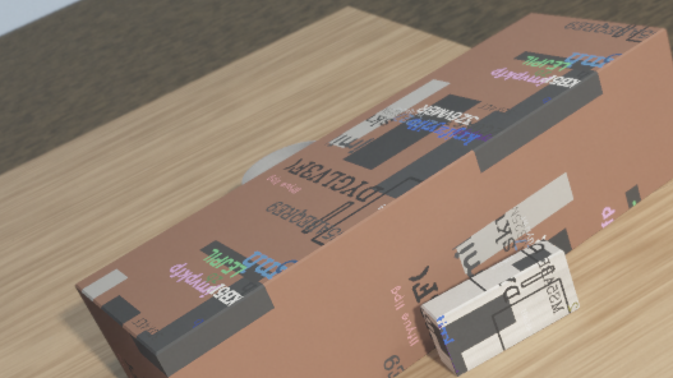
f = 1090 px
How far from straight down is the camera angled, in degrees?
66 deg.

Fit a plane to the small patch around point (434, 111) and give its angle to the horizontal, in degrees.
0 deg.

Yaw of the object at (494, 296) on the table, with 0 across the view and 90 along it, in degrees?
21 deg.

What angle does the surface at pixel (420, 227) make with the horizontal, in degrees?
90 deg.

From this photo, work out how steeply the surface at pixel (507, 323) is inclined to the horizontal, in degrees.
90 deg.

